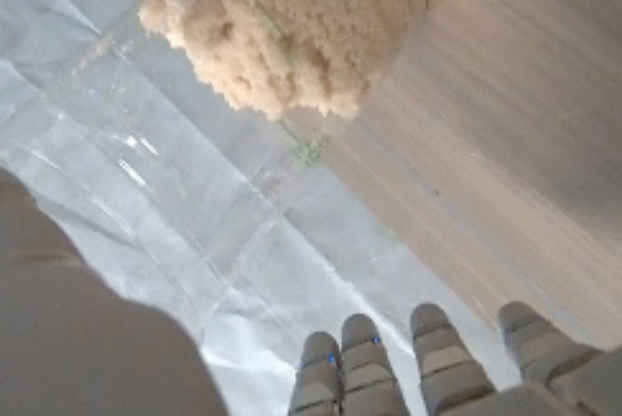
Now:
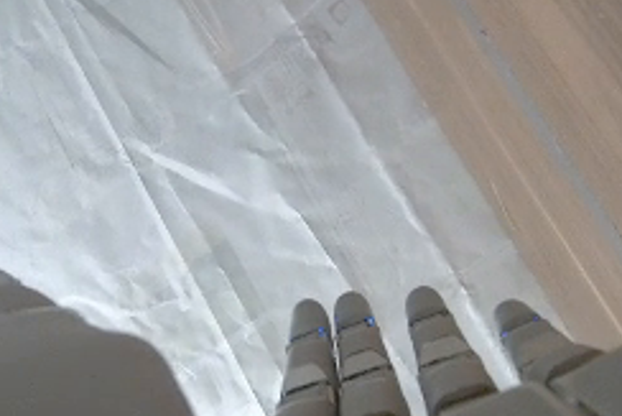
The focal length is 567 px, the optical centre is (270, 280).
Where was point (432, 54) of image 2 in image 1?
[388, 198]
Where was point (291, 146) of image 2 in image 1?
[270, 299]
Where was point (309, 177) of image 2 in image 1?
[294, 326]
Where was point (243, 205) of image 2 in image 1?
[233, 368]
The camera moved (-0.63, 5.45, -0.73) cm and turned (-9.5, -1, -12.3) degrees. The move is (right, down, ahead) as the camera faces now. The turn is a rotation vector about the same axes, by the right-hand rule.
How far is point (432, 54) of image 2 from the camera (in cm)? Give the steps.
Same point in image 1: (388, 198)
Lens distortion: small, but non-square pixels can throw off triangulation
Estimated depth ≈ 47.7 cm
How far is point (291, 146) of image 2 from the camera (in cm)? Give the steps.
Same point in image 1: (270, 299)
Lens distortion: small, but non-square pixels can throw off triangulation
Estimated depth ≈ 64.2 cm
